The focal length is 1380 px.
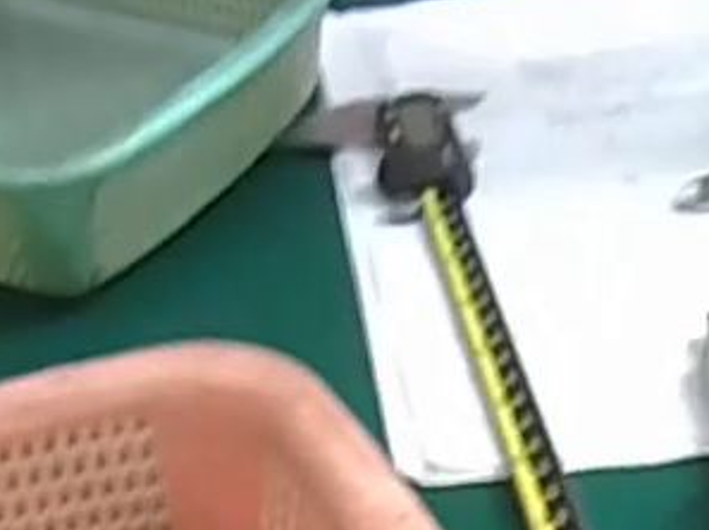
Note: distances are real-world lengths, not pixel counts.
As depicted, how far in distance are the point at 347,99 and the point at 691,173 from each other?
14.1cm

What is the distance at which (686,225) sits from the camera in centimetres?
50.6

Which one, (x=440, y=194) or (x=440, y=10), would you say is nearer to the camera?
(x=440, y=194)

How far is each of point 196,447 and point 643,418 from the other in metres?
0.146

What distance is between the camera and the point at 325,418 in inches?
13.30

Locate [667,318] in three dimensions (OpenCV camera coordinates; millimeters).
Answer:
(102, 18, 465)

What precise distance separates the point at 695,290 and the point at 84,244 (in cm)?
20.7

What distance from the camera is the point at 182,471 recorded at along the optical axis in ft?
1.213

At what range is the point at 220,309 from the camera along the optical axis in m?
0.514

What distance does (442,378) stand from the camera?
449mm

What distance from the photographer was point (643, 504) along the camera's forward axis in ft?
1.319

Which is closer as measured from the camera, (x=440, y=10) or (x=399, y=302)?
(x=399, y=302)

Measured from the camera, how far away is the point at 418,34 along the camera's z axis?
624 millimetres

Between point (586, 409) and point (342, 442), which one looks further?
point (586, 409)

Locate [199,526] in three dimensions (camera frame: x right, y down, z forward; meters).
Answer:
(-0.043, 0.072, 0.378)

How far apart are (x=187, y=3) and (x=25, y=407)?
308 mm

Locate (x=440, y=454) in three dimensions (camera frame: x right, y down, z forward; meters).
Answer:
(0.026, 0.058, 0.424)

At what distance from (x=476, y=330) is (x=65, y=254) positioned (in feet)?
0.461

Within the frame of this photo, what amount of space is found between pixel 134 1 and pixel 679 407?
0.332 m

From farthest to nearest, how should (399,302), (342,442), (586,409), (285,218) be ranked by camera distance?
(285,218)
(399,302)
(586,409)
(342,442)

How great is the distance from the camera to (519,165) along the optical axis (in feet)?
1.767

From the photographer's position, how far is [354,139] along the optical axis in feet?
1.834

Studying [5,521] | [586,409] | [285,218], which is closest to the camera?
[5,521]
